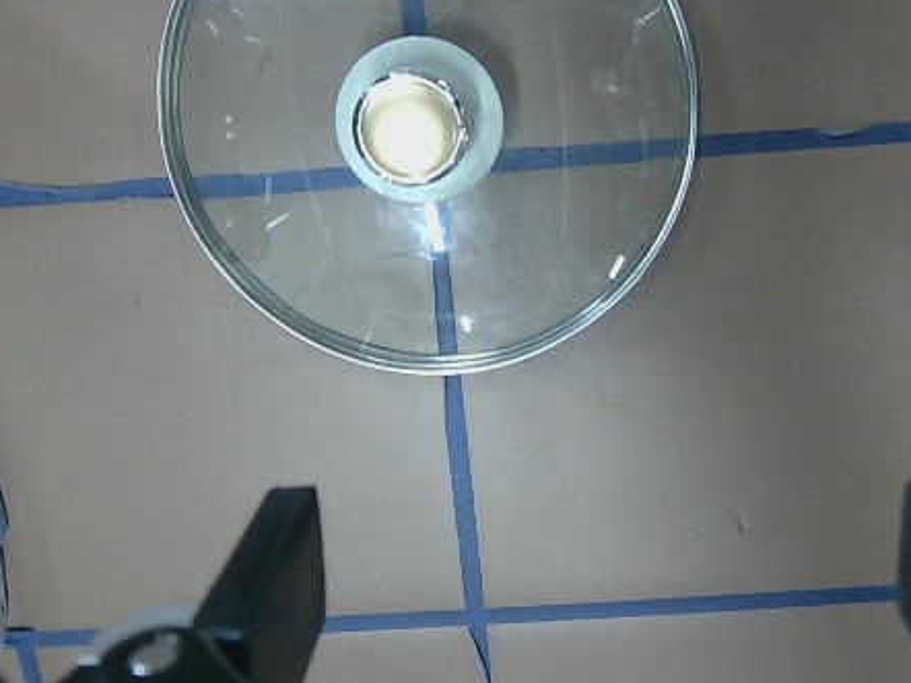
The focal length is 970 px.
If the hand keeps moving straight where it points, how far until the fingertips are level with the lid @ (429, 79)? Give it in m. Still 0.229 m.
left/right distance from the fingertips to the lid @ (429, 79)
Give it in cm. My estimate is 5.9 cm left.
